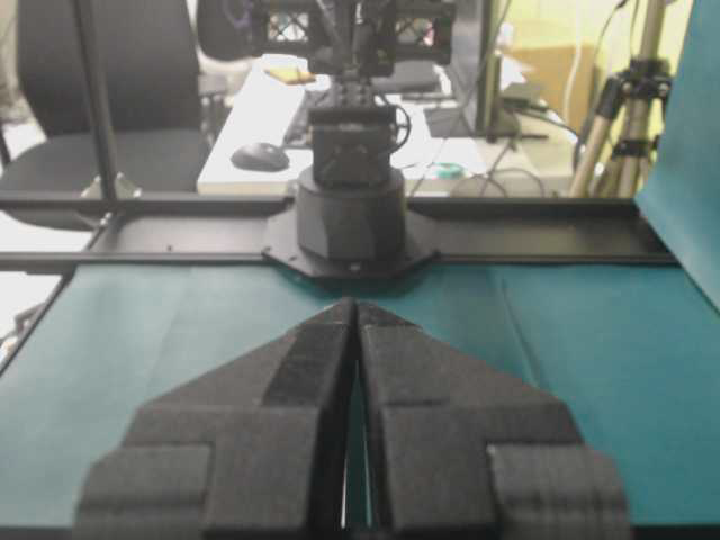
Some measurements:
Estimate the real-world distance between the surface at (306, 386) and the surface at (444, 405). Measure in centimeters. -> 2.0 cm
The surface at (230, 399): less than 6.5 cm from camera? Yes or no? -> No
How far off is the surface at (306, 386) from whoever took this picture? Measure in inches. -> 3.9 in
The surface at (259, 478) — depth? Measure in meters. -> 0.078 m
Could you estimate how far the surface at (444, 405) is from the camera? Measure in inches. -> 3.6 in
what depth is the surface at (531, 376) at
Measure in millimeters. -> 536 mm
